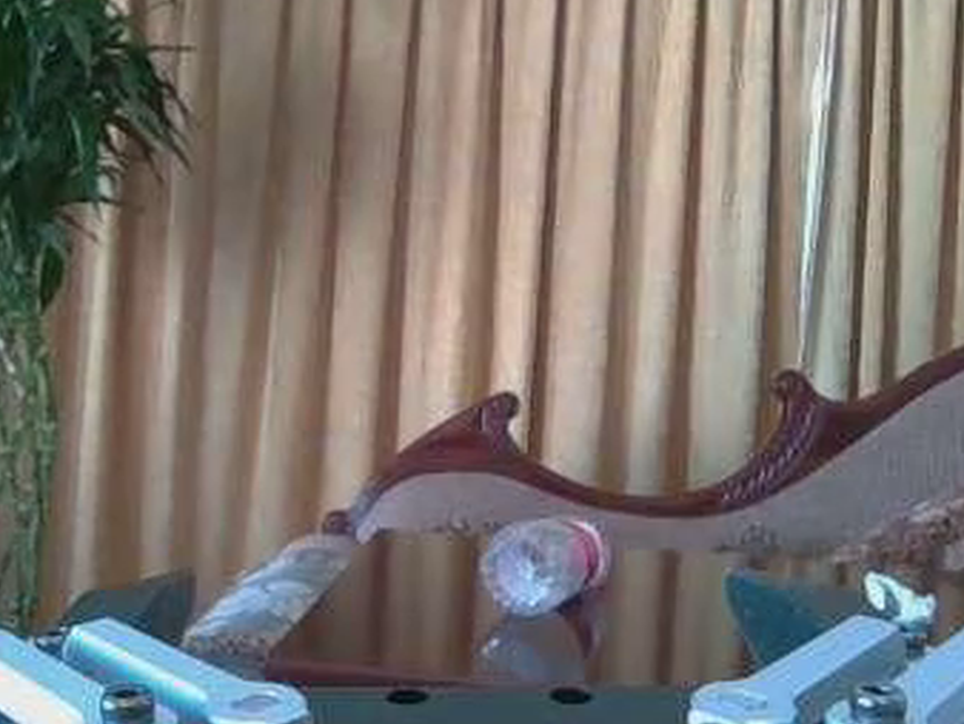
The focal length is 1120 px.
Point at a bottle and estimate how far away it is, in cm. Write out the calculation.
Pixel: (537, 565)
Opposite edges: (524, 523), (564, 602)
Apparent size = √((564 - 524)² + (602 - 523)²) = 89 px
Actual size ≈ 6.0 cm
Distance = focal length · actual size / apparent size = 1120 · 6.0 / 89 = 75.5 cm
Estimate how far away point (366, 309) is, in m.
2.772
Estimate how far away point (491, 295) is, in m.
2.769
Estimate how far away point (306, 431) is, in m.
2.807
